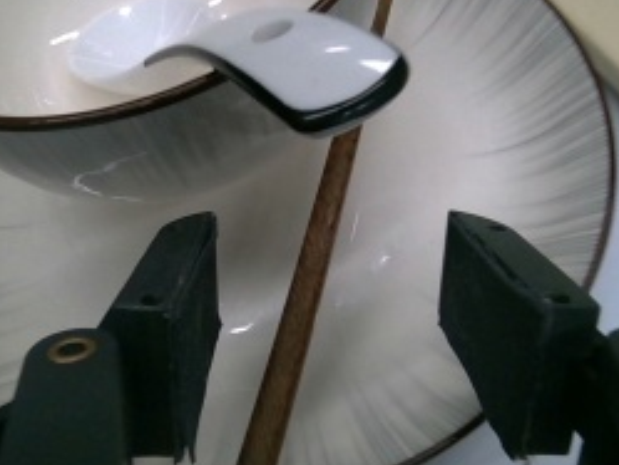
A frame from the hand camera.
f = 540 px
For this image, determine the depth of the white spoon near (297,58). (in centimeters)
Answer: approx. 6.9 centimeters
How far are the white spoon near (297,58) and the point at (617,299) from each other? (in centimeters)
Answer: approx. 11.5 centimeters
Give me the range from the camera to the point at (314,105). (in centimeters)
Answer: approx. 6.3 centimeters
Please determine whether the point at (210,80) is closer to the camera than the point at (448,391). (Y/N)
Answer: Y
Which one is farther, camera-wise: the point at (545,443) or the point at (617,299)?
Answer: the point at (617,299)
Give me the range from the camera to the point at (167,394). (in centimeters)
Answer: approx. 7.2 centimeters
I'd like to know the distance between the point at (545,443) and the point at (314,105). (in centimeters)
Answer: approx. 5.6 centimeters
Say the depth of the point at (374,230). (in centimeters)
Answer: approx. 14.8 centimeters
